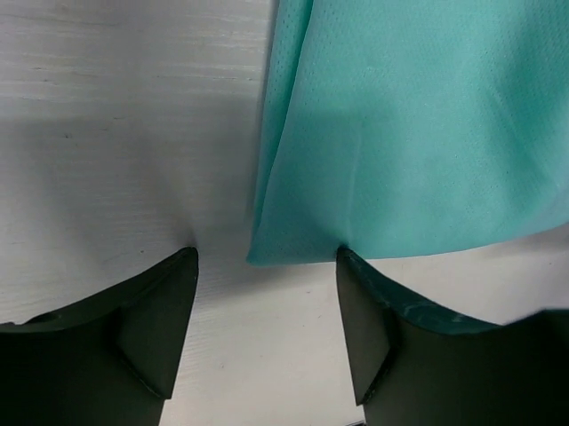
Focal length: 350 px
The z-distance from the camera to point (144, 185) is 12.1 centimeters.
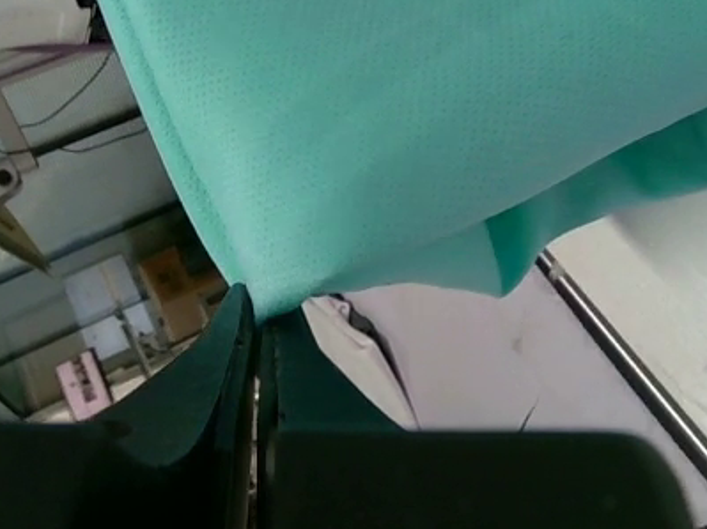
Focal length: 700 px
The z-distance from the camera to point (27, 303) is 498.6 centimeters.
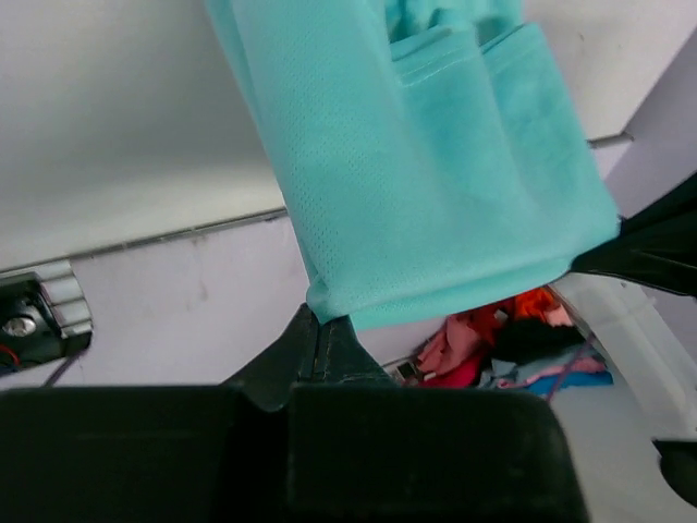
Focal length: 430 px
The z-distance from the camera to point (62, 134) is 25.1 centimeters.
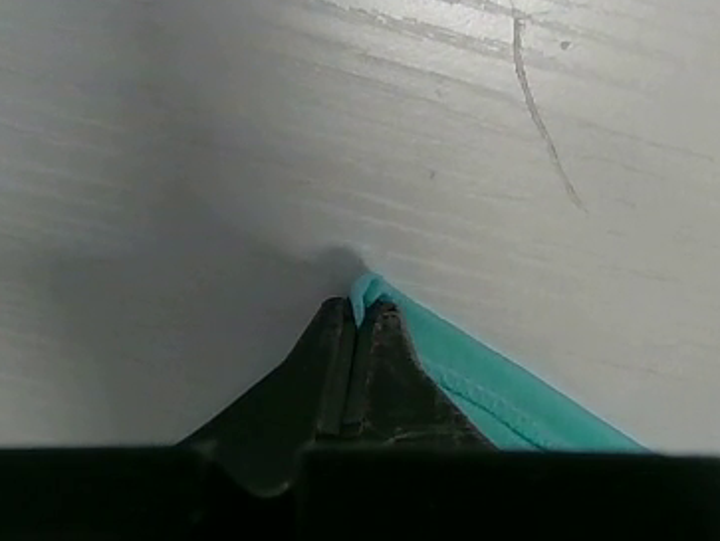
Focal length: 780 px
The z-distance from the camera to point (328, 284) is 14.5 centimeters.
